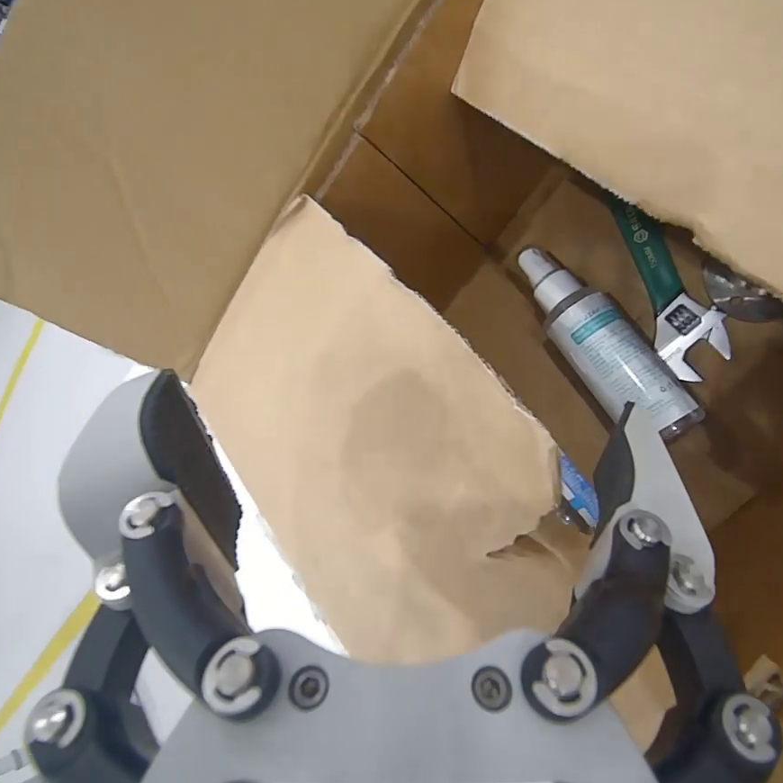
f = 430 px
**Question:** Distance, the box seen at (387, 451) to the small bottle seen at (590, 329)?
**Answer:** about 0.154 m

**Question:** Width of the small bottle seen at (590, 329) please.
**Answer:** about 0.041 m

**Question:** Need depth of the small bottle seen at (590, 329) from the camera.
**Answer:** about 0.244 m

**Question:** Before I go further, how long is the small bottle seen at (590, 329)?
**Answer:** about 0.147 m

